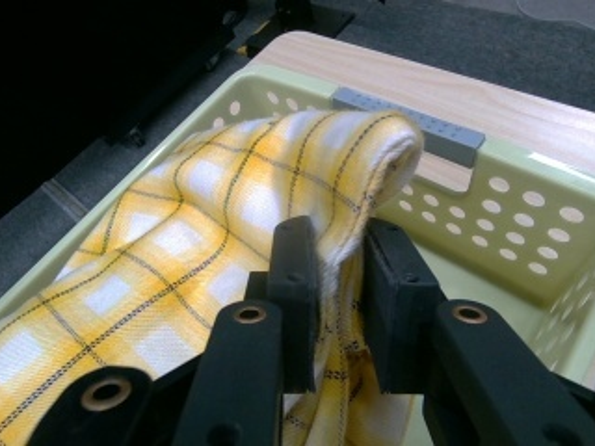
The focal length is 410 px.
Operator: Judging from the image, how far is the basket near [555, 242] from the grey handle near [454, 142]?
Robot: Approximately 64 mm.
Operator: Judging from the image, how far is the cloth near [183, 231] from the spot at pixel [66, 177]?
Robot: Approximately 1393 mm.
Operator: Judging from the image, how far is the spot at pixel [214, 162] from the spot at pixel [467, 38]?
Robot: Approximately 1436 mm.
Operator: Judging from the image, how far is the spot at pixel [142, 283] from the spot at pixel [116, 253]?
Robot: Approximately 25 mm.
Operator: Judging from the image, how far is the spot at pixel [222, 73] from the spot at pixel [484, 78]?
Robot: Approximately 880 mm.
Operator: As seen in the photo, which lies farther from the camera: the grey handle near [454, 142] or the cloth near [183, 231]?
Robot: The grey handle is further.
